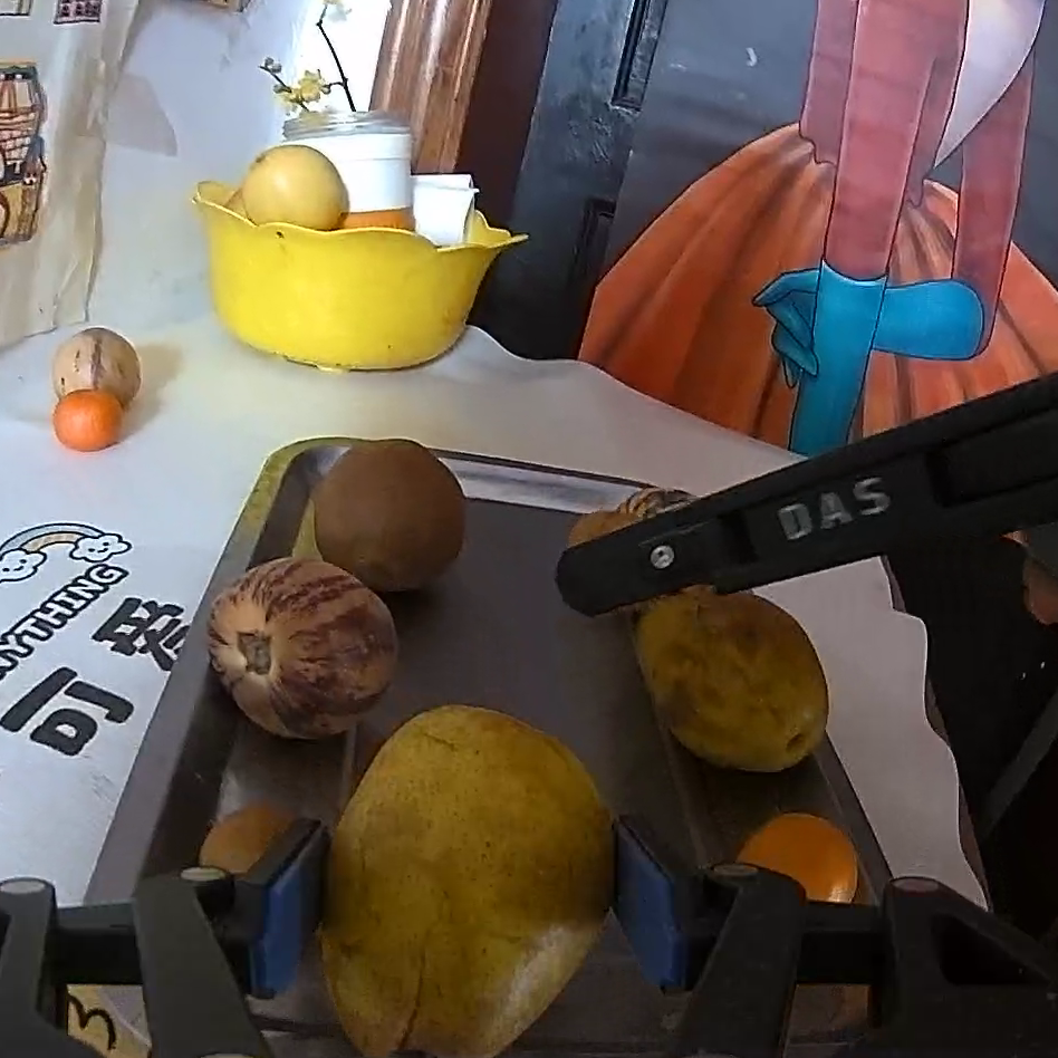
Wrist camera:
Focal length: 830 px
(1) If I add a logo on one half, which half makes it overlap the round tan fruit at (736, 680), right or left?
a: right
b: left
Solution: a
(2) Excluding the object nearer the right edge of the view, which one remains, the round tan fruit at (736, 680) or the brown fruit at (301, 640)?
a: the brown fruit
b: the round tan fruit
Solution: a
